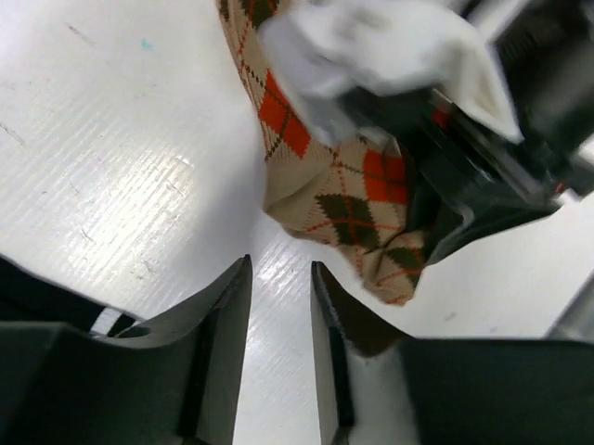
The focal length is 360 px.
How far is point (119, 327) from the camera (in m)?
0.213
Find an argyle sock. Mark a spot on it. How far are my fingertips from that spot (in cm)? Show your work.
Where the fingertips would meet: at (281, 268), depth: about 14.9 cm
Argyle sock: at (339, 197), depth: about 22.5 cm
Ahead = object depth - fingertip depth = 22.5 - 14.9 = 7.6 cm
Right of the fingertips: about 3.3 cm
Down from the fingertips: about -3.5 cm
Total distance = sqrt(ahead^2 + right^2 + down^2) = sqrt(7.6^2 + 3.3^2 + (-3.5)^2) = 9.0 cm
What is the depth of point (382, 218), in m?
0.233
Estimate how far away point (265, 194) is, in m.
0.222
